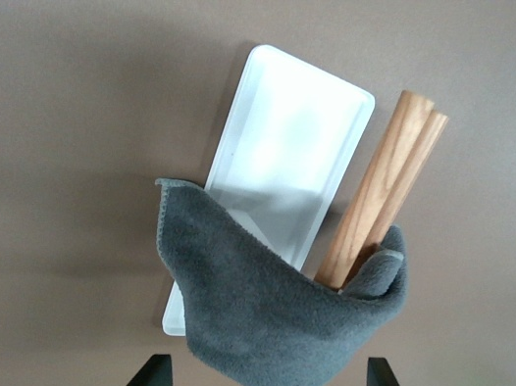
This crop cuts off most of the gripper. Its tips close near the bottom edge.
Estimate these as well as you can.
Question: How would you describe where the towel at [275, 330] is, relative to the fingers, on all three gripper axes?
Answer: Right 0.1 cm / up 1.4 cm / forward 2.9 cm

